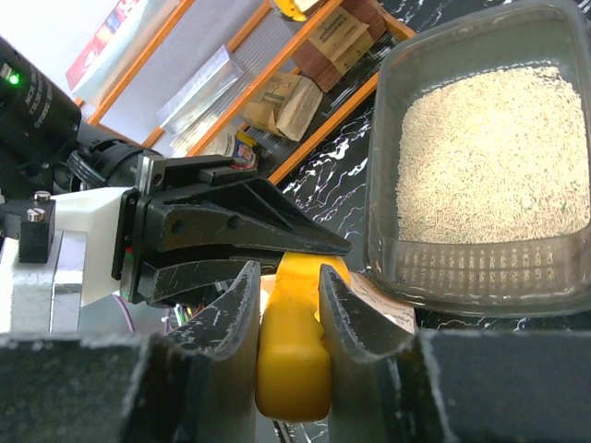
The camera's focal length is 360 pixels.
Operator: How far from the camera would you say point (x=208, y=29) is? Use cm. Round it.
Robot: 65 cm, roughly.
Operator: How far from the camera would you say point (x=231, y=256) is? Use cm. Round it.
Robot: 21 cm, roughly.
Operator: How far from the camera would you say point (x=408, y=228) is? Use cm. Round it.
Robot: 50 cm, roughly.
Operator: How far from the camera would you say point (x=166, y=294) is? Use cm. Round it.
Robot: 18 cm, roughly.
